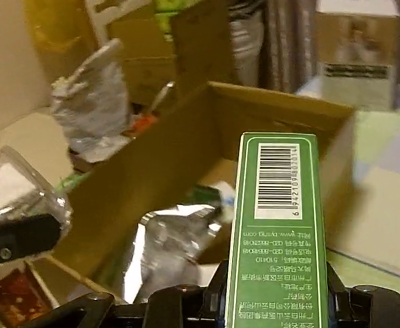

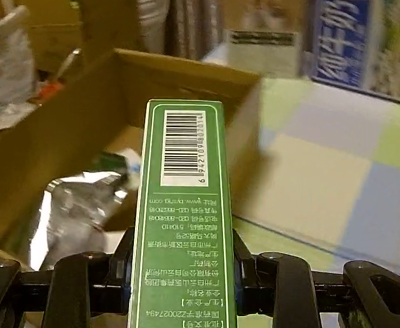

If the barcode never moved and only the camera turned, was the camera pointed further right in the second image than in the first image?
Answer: yes
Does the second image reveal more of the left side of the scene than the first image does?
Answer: no
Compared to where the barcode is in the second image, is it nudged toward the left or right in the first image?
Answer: right
